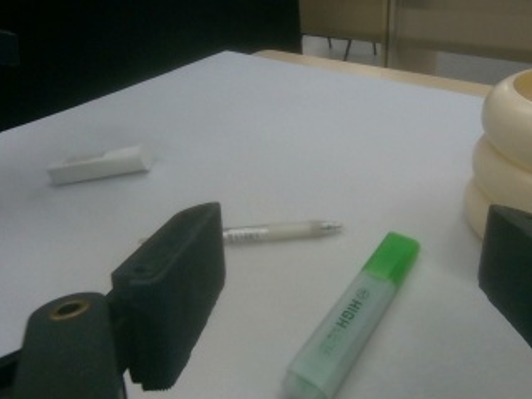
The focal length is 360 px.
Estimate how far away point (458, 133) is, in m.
0.367
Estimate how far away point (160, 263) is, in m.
0.069
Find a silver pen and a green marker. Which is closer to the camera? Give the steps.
Silver pen: at (308, 228), depth ~ 25.9 cm
Green marker: at (320, 366), depth ~ 17.3 cm
Comparison: 17.3 < 25.9
Closer to the camera: green marker
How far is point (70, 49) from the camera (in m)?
0.686
